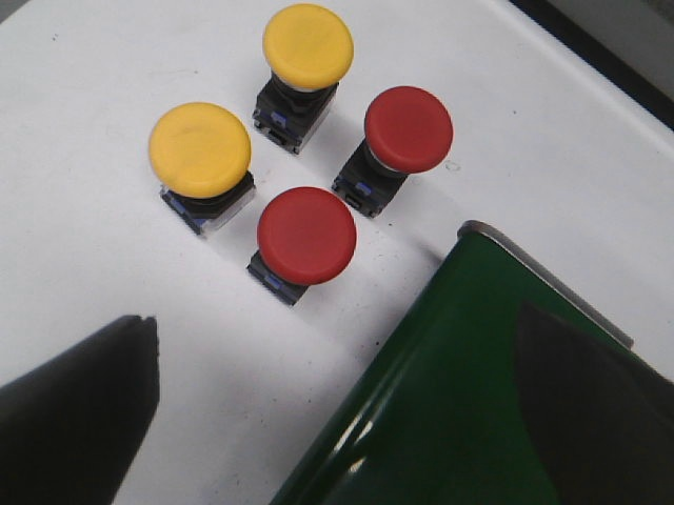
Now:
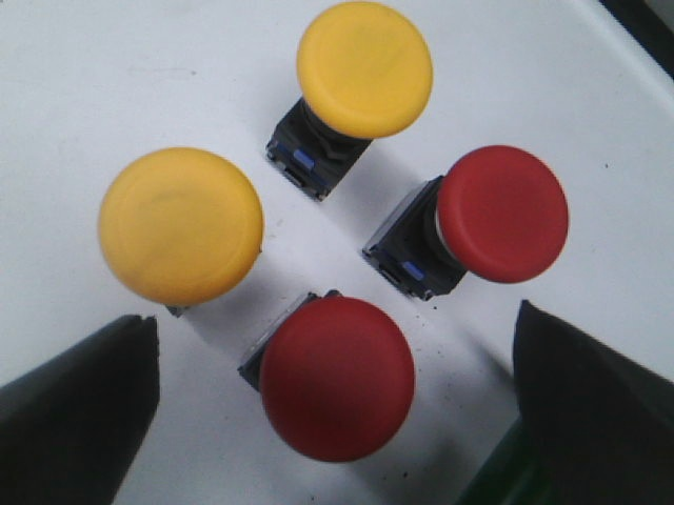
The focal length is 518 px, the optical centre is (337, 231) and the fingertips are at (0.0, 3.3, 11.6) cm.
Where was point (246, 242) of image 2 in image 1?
[240, 157]
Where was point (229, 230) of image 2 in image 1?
[229, 149]
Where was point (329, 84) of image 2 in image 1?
[284, 57]
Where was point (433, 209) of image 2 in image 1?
[367, 137]
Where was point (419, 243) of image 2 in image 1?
[364, 165]
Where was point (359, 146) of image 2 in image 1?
[314, 102]
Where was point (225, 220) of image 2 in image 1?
[226, 143]
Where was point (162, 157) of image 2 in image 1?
[182, 108]
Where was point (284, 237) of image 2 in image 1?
[273, 182]
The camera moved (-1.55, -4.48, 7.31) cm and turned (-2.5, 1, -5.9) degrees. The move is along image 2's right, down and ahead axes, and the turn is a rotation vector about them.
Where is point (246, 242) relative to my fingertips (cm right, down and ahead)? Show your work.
Same point in image 1: (240, 157)
Lens distortion: small
With the camera's turn undone = (240, 157) rotated by (2.5, -1, 5.9) degrees = (239, 123)
Disparity in y = 123 - 242 = -119 px
Pixels from centre = 123 - 231 = -108 px
Depth = (focal length · move down - pixels from centre · move ahead) / disparity = (518 · (-4.48) - (-108) · 7.31) / (-119) = (-2320.64 - (-789.48)) / (-119) = -1531.16 / (-119) = 12.9 cm
Right of the camera = (x - centre x) · depth / focal length = (246 - 337) · 12.9 / 518 = -2.3 cm
Down from the camera = (y - centre y) · depth / focal length = (242 - 231) · 12.9 / 518 = 0.3 cm
Offset = (right, down, depth) - fingertips = (-2.3, 0.3, 12.9) - (0.0, 3.3, 11.6) = (-2.3, -3.0, 1.3) cm
Between the fingers? no
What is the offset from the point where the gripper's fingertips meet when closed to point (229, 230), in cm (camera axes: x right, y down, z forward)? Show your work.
Same point in image 1: (229, 149)
Lens distortion: small
With the camera's turn undone = (229, 149) rotated by (2.5, -1, 5.9) degrees = (229, 114)
Disparity in y = 114 - 230 = -116 px
Pixels from centre = 114 - 231 = -117 px
Depth = (focal length · move down - pixels from centre · move ahead) / disparity = (518 · (-4.48) - (-117) · 7.31) / (-116) = (-2320.64 - (-855.27)) / (-116) = -1465.37 / (-116) = 12.6 cm
Right of the camera = (x - centre x) · depth / focal length = (229 - 337) · 12.6 / 518 = -2.6 cm
Down from the camera = (y - centre y) · depth / focal length = (230 - 231) · 12.6 / 518 = 0.0 cm
Offset = (right, down, depth) - fingertips = (-2.6, 0.0, 12.6) - (0.0, 3.3, 11.6) = (-2.6, -3.3, 1.0) cm
Between the fingers? no
